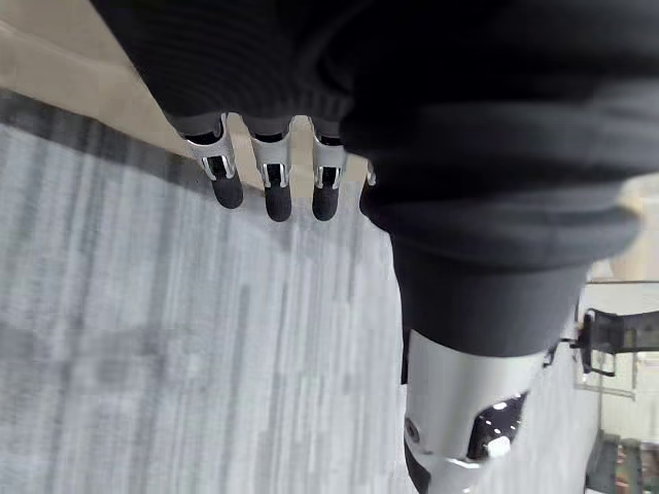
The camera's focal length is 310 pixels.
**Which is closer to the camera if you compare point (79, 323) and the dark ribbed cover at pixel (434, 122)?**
The dark ribbed cover at pixel (434, 122).

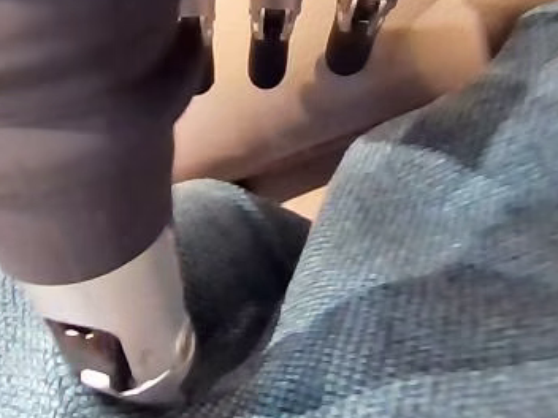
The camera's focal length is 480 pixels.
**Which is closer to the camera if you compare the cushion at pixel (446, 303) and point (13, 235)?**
Point (13, 235).

